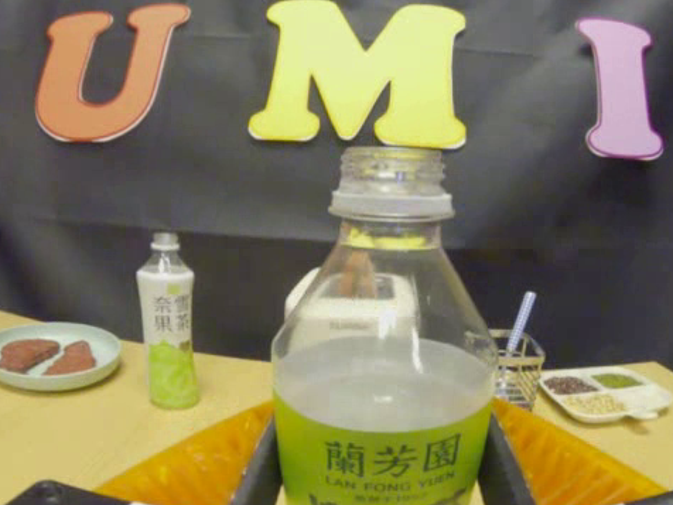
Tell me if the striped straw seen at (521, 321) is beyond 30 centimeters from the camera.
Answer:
Yes
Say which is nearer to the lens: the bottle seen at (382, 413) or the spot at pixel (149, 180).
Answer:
The bottle seen at (382, 413)
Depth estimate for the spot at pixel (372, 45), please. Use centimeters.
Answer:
67.1 centimeters
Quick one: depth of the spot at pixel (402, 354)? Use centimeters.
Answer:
10.5 centimeters
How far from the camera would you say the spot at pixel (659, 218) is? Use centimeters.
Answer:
63.9 centimeters
